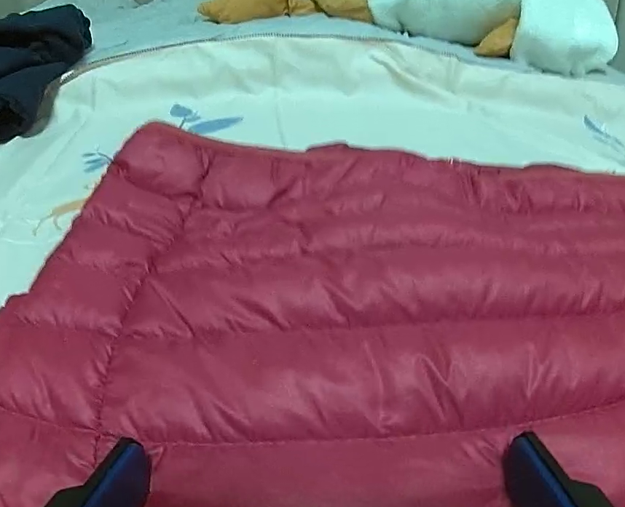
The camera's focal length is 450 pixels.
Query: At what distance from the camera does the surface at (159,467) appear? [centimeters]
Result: ~9.9 cm
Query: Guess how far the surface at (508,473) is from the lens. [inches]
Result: ~3.7 in
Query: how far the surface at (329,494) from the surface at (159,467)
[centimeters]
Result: ~4.3 cm
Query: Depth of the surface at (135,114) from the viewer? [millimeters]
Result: ~500 mm
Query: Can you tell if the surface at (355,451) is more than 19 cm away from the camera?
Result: nope
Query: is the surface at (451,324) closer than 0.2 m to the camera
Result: yep
